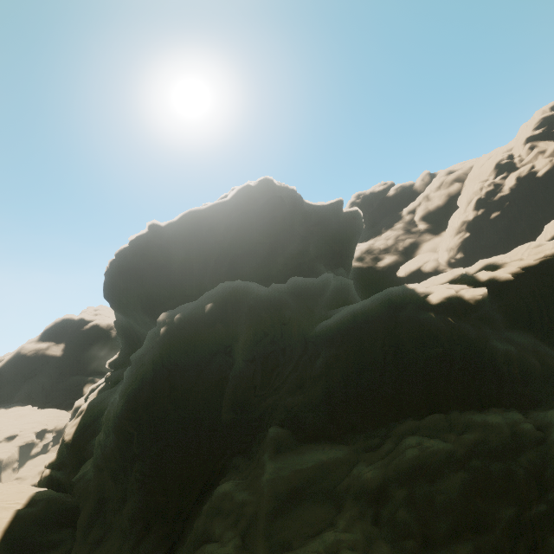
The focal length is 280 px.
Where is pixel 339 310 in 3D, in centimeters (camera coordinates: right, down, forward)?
(657, 349, 2902)

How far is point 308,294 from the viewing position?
2981cm

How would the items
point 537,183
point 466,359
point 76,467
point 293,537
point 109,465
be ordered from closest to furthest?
point 293,537 → point 466,359 → point 109,465 → point 76,467 → point 537,183

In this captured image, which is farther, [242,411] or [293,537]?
[242,411]

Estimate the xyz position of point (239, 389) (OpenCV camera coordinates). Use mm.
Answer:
(-2940, 8751, 21625)

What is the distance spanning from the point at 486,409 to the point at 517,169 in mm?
67630

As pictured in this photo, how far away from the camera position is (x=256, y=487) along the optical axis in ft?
50.8

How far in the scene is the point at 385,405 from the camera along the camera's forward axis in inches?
789

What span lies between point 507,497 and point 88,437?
42.9 meters

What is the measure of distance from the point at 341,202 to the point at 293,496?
49.2m

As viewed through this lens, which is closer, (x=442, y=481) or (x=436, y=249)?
(x=442, y=481)

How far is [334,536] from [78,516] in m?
28.7

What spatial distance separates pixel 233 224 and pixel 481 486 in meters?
37.8

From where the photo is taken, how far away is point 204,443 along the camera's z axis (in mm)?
22500

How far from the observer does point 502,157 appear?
65.2m

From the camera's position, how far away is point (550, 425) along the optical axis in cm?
1400

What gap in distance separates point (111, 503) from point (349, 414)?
2150 cm

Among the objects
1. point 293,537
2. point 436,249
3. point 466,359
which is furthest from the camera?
point 436,249

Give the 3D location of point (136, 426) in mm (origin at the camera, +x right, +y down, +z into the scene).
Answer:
(-10466, 11110, 20609)

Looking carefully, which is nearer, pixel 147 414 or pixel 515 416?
pixel 515 416

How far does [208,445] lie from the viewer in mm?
22641

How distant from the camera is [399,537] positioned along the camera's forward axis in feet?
38.4

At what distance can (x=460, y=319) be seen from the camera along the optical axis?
20672 mm
